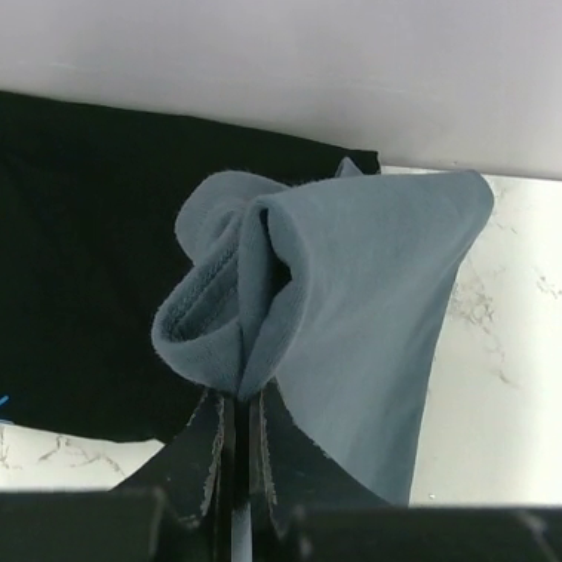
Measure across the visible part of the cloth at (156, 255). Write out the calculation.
Real size ≈ 22.4 cm
Edge pixels: (120, 441), (183, 118)
Size in pixels = √((183 − 120)² + (441 − 118)²) = 329 px
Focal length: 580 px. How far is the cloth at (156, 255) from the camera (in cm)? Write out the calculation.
Distance = focal length × real size ÷ size in pixels = 580 × 22.4 ÷ 329 = 39.5 cm
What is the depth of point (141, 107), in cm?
39.7
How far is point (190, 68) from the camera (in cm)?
34.5
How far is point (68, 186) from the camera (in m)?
0.412
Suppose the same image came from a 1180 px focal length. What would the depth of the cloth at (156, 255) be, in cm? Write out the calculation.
Distance = focal length × real size ÷ size in pixels = 1180 × 22.4 ÷ 329 = 80.3 cm
